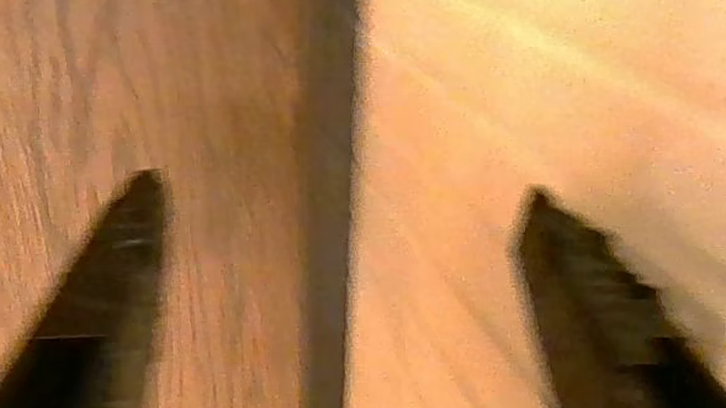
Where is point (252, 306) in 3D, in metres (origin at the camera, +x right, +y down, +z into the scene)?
(-0.081, 0.074, 0.563)

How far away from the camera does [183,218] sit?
1.671ft

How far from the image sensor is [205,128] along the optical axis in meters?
0.499

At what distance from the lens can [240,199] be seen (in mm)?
527

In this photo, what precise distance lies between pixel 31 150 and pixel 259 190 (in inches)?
5.82

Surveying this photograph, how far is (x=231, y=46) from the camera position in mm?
485

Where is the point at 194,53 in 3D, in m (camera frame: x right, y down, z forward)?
(-0.103, -0.090, 0.478)

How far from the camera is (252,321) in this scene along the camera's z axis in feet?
1.861

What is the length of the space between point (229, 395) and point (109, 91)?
0.248 m

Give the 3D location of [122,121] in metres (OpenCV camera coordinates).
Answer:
(-0.148, -0.050, 0.479)

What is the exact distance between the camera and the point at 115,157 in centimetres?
48.5

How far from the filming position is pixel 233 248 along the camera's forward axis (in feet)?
1.770

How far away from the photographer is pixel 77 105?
1.525 feet

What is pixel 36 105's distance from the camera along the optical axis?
0.456 metres
